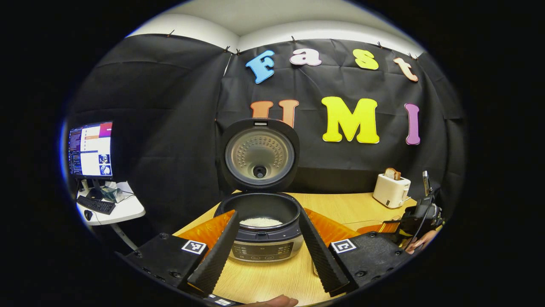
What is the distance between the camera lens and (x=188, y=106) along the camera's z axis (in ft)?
2.32

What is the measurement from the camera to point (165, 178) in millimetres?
625

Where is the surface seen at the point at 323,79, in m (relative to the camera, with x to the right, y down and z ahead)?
(0.308, -0.506, 0.643)

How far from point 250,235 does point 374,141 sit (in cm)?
73.4

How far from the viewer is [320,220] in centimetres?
11.2

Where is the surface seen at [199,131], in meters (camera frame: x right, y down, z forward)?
(-0.480, -0.175, 0.802)

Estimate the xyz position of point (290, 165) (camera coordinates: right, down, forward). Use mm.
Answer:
(53, 34, 373)

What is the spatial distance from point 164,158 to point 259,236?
760mm

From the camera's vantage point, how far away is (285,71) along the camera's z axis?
2.423 ft

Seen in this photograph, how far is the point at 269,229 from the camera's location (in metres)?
0.21

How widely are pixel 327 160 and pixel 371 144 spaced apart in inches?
11.03

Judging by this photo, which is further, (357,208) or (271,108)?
(271,108)

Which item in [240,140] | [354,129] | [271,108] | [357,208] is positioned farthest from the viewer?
[271,108]

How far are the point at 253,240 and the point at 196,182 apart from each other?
0.79 m

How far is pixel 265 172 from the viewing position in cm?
38.2

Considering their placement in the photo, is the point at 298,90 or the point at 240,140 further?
the point at 298,90

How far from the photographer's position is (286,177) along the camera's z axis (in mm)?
383

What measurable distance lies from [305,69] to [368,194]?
94.5 cm

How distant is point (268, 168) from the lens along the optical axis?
1.261 feet

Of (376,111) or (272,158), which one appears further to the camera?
(376,111)

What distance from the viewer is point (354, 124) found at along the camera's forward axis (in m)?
0.60

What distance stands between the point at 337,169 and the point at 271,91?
0.68 metres

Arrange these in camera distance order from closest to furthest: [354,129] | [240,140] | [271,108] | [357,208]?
[240,140]
[357,208]
[354,129]
[271,108]
